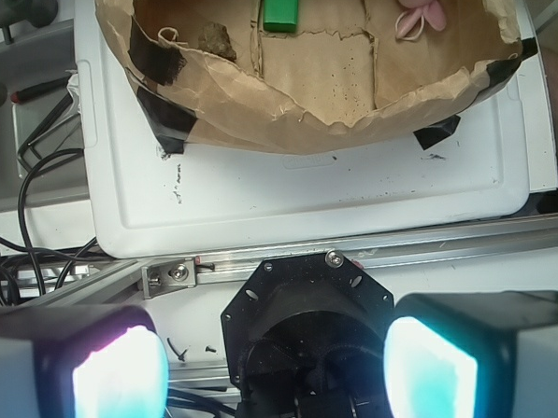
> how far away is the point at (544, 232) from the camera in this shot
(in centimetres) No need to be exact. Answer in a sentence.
The distance from the camera to the point at (544, 232) is 28 centimetres.
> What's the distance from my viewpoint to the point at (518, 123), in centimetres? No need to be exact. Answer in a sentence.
The camera sees the point at (518, 123) at a depth of 28 centimetres.
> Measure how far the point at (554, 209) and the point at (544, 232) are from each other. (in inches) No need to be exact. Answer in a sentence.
The Euclidean distance from the point at (554, 209) to the point at (544, 232) measures 1 inch.
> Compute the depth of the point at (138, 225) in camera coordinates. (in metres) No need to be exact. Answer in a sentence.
The point at (138, 225) appears at a camera distance of 0.27 metres.
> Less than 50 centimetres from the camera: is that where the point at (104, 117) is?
yes
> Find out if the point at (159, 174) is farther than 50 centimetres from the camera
no
